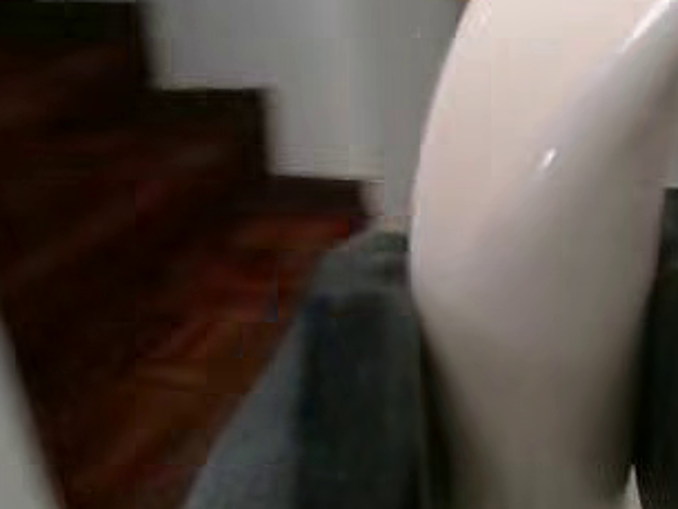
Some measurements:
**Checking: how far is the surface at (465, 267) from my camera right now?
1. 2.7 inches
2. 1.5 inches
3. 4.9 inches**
1. 2.7 inches

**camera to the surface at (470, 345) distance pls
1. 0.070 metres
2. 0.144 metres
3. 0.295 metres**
1. 0.070 metres

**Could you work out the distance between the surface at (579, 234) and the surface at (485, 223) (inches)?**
0.3 inches

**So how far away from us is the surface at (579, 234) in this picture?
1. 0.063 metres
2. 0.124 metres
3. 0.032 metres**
1. 0.063 metres

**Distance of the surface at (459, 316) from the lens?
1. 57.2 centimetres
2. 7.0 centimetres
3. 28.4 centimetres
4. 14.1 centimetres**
2. 7.0 centimetres

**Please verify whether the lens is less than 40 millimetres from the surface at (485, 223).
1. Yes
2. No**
2. No

